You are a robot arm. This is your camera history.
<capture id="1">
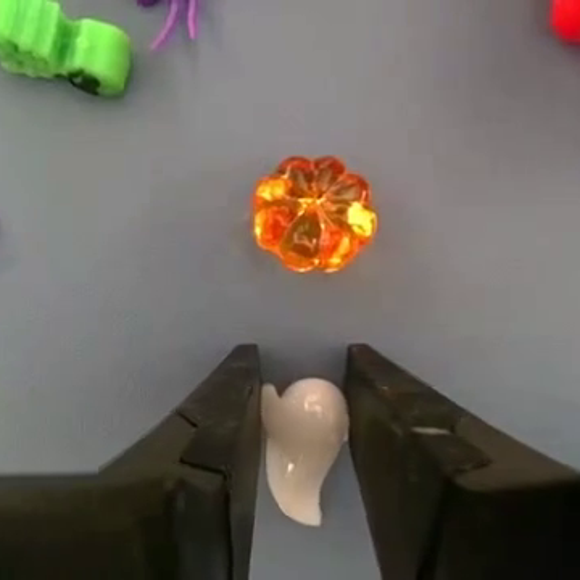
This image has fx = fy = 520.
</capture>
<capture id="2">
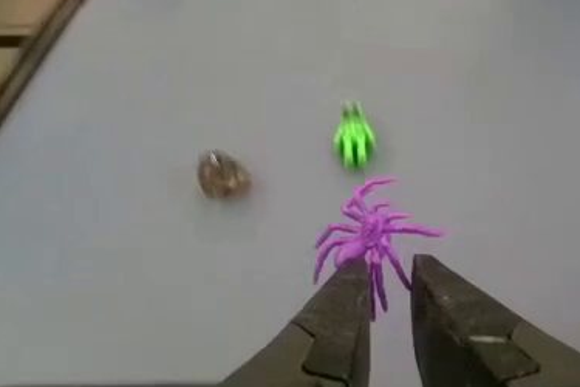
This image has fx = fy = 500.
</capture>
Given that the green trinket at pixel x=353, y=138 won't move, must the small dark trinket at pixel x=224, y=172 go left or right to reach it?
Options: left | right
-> right
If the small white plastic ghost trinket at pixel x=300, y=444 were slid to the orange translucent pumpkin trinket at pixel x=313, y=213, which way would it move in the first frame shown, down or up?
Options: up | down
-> up
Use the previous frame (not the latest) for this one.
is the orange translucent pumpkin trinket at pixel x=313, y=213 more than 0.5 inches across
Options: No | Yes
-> Yes
